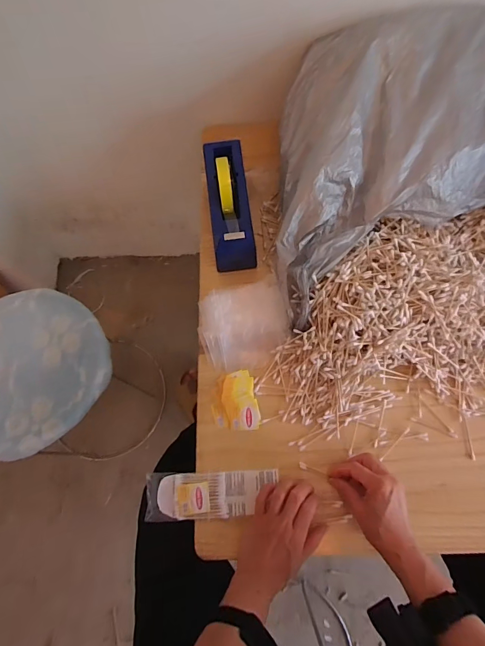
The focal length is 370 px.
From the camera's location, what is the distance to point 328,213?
53.5cm

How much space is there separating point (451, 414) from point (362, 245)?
0.284 metres

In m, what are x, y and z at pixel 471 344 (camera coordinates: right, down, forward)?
(0.339, 0.032, 0.545)

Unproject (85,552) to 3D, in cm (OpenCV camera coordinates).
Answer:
(-41.7, 60.8, 97.9)

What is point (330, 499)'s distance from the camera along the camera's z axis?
51.6 cm

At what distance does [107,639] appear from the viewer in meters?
0.891

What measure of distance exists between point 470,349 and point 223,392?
0.375 m

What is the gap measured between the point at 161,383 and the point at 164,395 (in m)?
0.037

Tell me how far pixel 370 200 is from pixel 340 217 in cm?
4.8

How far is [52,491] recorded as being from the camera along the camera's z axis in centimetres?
99.9

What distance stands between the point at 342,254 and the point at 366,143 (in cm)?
16.5

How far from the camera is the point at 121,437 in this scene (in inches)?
41.29

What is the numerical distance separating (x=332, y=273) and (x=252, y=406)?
0.233m

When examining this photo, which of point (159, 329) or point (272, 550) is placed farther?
point (159, 329)

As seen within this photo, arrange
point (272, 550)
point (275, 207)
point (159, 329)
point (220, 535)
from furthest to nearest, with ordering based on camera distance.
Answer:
point (159, 329) > point (275, 207) > point (220, 535) > point (272, 550)

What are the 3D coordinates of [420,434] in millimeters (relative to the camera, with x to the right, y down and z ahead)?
(258, 162, 535)

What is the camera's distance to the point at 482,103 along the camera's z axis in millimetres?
521

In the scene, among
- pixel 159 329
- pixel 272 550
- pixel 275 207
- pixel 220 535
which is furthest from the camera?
pixel 159 329

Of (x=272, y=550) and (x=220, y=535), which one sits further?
(x=220, y=535)

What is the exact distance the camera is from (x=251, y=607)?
1.412 feet

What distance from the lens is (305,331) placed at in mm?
553

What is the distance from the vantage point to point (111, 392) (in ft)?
3.390
